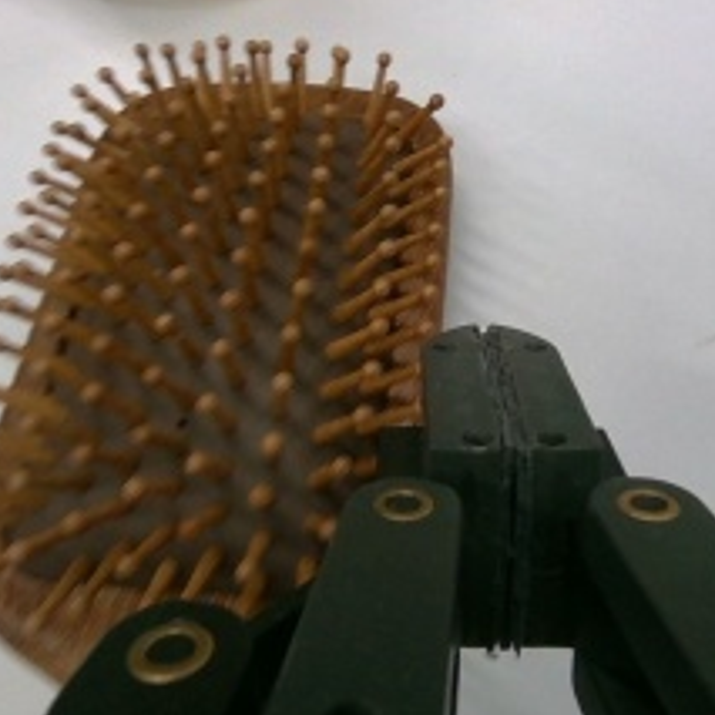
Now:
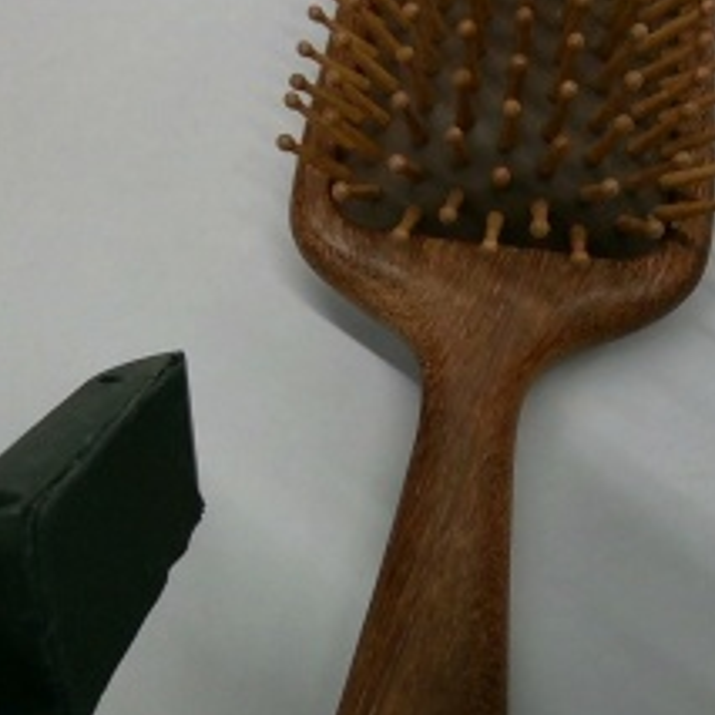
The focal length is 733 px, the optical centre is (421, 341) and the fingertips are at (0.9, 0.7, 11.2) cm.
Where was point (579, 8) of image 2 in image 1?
[296, 297]
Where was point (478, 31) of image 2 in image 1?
[182, 324]
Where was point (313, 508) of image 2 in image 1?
out of view
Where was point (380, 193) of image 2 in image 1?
[60, 548]
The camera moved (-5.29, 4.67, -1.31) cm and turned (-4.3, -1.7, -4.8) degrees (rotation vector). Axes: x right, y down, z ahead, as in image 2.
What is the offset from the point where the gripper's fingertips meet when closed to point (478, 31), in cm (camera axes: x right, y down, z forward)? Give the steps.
Same point in image 1: (182, 324)
Lens distortion: small
With the camera's turn undone = (182, 324) rotated by (4.3, 1.7, 4.8) degrees = (209, 250)
Disparity in x = 209 - 478 = -269 px
Pixels from centre = 209 - 421 = -212 px
Depth = (focal length · move right - pixels from centre · move ahead) / disparity = (733 · (-5.29) - (-212) · (-1.31)) / (-269) = (-3877.57 - 277.72) / (-269) = -4155.29 / (-269) = 15.4 cm
Right of the camera = (x - centre x) · depth / focal length = (478 - 421) · 15.4 / 733 = 1.2 cm
Down from the camera = (y - centre y) · depth / focal length = (31 - 341) · 15.4 / 733 = -6.5 cm
From the fingertips = (right, down, depth) - fingertips = (1.2, -6.5, 15.4) - (0.9, 0.7, 11.2) = (0.3, -7.2, 4.2) cm
Would the fingertips close on that exact spot? no
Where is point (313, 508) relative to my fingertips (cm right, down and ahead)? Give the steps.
Same point in image 1: out of view, so can't triangulate
Depth ≈ 13.8 cm
Right of the camera = (x - centre x) · depth / focal length = (313 - 421) · 13.8 / 733 = -2.0 cm
Down from the camera = (y - centre y) · depth / focal length = (508 - 341) · 13.8 / 733 = 3.1 cm
From the fingertips = (right, down, depth) - fingertips = (-2.0, 3.1, 13.8) - (0.9, 0.7, 11.2) = (-2.9, 2.4, 2.6) cm
Would the fingertips close on that exact spot? no
